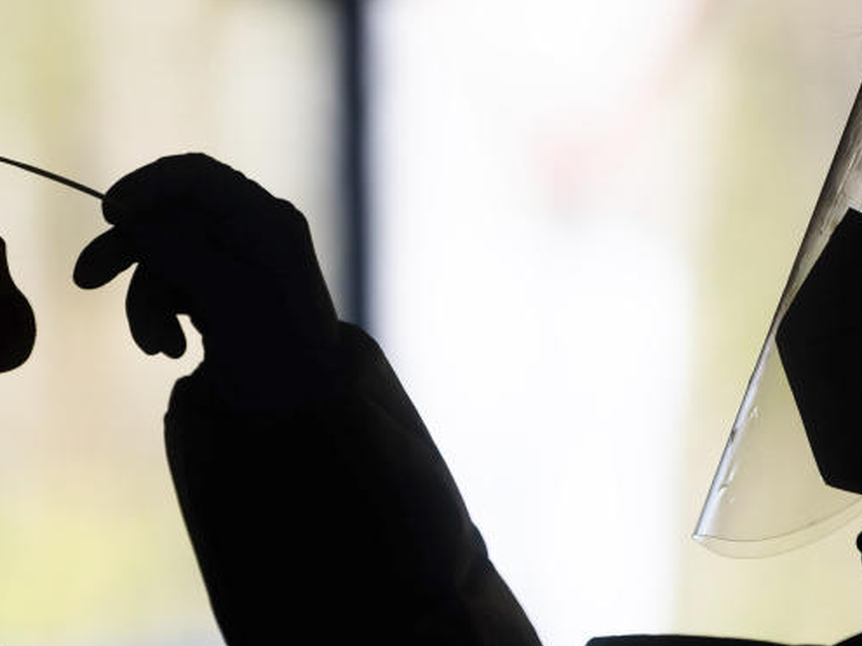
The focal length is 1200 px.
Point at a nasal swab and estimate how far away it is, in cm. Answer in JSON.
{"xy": [44, 173], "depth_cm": 50.0}
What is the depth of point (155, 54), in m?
0.804
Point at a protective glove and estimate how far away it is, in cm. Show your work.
Location: (220, 279)
Endpoints: (122, 178), (328, 387)
Span in pixels = sqrt((328 - 122)**2 + (387 - 178)**2) = 293 px
Physical span ~ 12.3 cm
Distance = focal length * physical span / span in pixels = 1200 * 12.3 / 293 = 50.4 cm
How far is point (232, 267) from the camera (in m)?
0.501
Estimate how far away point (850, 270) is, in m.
0.511
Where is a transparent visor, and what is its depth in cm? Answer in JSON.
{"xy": [768, 411], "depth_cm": 56.3}
